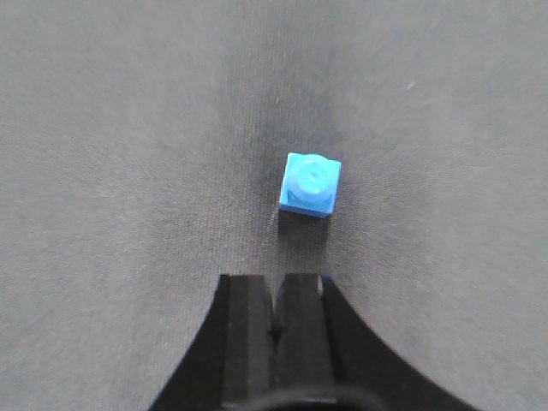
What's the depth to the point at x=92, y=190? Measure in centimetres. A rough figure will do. 29 centimetres
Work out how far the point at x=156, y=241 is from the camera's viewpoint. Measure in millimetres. 278 millimetres
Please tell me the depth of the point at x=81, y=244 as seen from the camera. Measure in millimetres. 277 millimetres
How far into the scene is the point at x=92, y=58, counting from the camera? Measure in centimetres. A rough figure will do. 30 centimetres
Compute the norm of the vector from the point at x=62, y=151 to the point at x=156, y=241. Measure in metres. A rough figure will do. 0.09 metres
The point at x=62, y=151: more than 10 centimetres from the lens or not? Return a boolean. true
